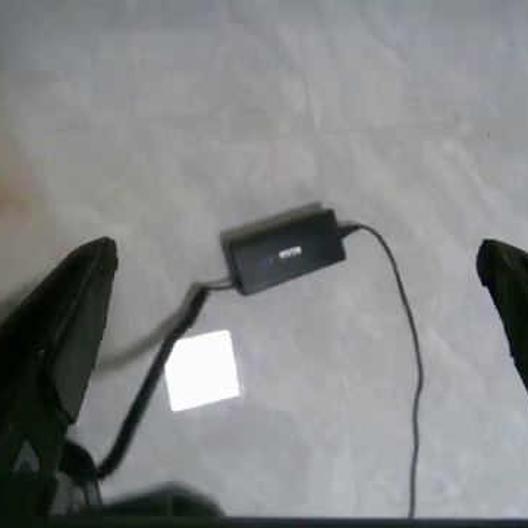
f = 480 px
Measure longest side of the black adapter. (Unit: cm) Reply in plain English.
The longest visible dimension of the black adapter is 20 centimeters.

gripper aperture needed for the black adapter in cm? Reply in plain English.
The black adapter measures 10 centimeters across.

